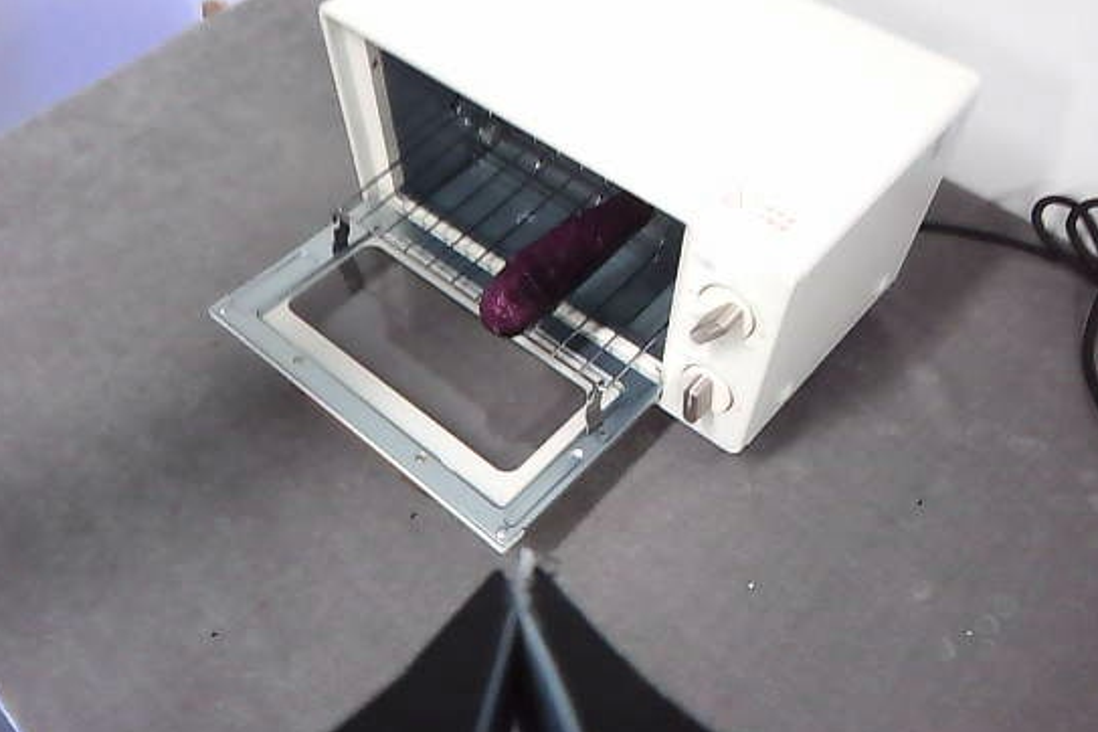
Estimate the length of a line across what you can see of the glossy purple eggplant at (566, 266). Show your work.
Physical size ≈ 4.1 cm
Endpoints: (541, 237), (583, 284)
Size in the image = √((583 − 541)² + (284 − 237)²) = 63 px
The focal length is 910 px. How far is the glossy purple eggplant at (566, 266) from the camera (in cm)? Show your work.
Depth = focal length × physical size ÷ size in the image = 910 × 4.1 ÷ 63 = 59.2 cm
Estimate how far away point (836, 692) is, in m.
0.544
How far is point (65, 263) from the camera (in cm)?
73.7
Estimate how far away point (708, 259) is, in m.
0.487
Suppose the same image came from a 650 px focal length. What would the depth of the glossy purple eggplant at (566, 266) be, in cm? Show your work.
Depth = focal length × physical size ÷ size in the image = 650 × 4.1 ÷ 63 = 42.3 cm
